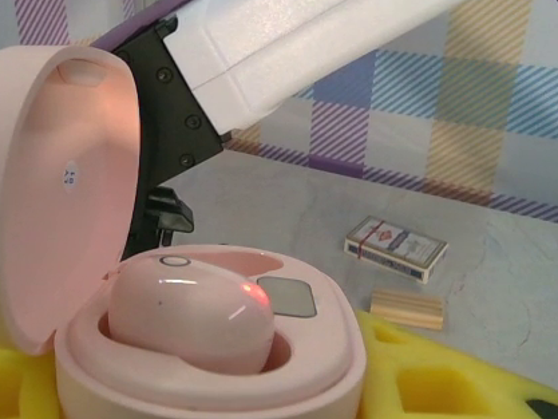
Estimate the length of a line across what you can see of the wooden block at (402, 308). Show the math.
Actual size ~ 6.1 cm
Opposite edges: (371, 305), (444, 314)
Apparent size = sqrt((444 - 371)**2 + (314 - 305)**2) = 74 px
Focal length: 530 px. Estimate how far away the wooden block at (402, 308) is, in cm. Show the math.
Distance from the camera = focal length * actual size / apparent size = 530 * 6.1 / 74 = 43.7 cm
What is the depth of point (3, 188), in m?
0.051
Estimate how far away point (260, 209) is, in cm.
64.7
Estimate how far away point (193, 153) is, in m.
0.215
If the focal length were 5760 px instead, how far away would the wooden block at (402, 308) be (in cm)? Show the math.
Distance from the camera = focal length * actual size / apparent size = 5760 * 6.1 / 74 = 474.8 cm
